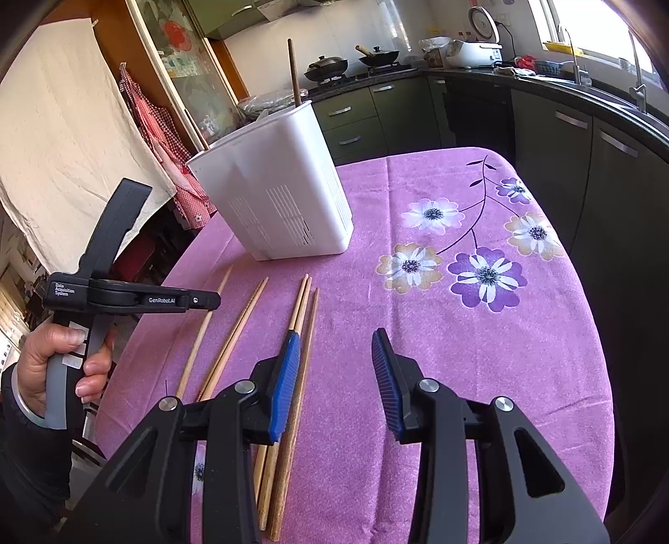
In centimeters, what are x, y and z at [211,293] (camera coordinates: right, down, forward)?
(-12.6, 1.8, 24.8)

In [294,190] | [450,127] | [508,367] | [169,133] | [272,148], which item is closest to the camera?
[508,367]

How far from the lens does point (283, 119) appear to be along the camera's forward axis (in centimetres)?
17.2

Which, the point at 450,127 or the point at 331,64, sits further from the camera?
the point at 331,64

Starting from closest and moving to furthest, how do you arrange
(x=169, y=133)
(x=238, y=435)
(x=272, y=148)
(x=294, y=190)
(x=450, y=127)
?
(x=238, y=435) < (x=272, y=148) < (x=294, y=190) < (x=169, y=133) < (x=450, y=127)

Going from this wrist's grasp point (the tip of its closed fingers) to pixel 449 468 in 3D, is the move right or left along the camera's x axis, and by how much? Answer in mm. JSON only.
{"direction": "right", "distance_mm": 28}

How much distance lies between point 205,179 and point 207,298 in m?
0.125

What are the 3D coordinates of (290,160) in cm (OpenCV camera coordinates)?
(-3.6, -9.8, 20.1)

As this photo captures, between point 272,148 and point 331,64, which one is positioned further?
point 331,64

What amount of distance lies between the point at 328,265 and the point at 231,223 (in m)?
0.126

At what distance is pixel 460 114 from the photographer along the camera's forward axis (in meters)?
1.023

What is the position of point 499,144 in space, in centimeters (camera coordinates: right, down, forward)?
(71.6, -56.5, 82.9)

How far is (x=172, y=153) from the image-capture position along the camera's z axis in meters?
0.958

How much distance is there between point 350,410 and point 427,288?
4.66 inches

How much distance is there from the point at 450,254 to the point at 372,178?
8.33 inches

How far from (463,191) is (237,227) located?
0.283m

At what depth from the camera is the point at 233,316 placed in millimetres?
273

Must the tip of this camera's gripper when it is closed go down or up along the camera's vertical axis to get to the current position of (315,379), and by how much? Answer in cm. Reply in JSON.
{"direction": "down", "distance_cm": 4.3}

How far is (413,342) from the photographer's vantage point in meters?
0.181

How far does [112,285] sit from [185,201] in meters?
1.170

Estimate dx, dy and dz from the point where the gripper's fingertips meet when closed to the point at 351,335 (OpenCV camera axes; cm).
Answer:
(1.4, 1.2, 7.6)

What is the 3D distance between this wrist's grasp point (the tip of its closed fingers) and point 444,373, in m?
0.086

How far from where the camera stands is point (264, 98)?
1.404 meters

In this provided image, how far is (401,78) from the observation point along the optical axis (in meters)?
1.243

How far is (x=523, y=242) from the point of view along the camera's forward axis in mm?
201

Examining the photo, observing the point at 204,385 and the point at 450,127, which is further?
the point at 450,127

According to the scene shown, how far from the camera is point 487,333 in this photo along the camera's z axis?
16.2cm
